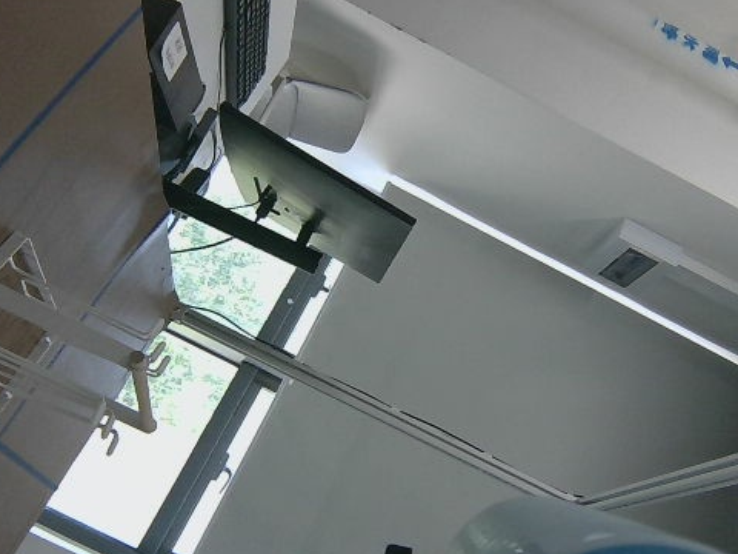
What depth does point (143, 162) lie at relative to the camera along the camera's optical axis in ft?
3.076

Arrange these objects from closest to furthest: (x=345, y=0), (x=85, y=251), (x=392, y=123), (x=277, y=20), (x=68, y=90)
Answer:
(x=68, y=90) < (x=85, y=251) < (x=277, y=20) < (x=345, y=0) < (x=392, y=123)

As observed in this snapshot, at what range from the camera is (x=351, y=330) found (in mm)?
2805

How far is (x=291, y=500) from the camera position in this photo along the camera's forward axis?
249.5 cm

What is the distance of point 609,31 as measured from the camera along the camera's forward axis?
2.358 m

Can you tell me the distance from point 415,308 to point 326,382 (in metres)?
1.501

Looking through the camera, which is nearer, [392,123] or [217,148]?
[217,148]

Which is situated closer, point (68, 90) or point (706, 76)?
point (68, 90)

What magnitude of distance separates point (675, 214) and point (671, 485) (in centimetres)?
154.7

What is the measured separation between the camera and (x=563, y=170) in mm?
2499

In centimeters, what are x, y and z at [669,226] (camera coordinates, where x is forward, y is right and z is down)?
(249.0, 105.8, -17.6)

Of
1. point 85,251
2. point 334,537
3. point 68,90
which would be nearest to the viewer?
point 68,90

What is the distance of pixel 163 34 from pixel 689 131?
1931mm

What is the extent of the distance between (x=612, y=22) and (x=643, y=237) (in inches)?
29.20

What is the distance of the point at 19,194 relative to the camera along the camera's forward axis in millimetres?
689

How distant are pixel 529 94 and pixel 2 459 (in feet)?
6.068

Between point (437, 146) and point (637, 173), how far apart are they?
2.428ft

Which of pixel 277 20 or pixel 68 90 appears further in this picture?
pixel 277 20

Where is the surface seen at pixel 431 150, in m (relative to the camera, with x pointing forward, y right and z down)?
(2.732, 0.237, -0.481)

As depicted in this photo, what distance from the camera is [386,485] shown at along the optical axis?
2.563m

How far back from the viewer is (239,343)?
1.406m

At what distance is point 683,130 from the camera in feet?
7.610

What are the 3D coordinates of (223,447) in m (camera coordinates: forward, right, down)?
(2.666, -0.541, 0.635)
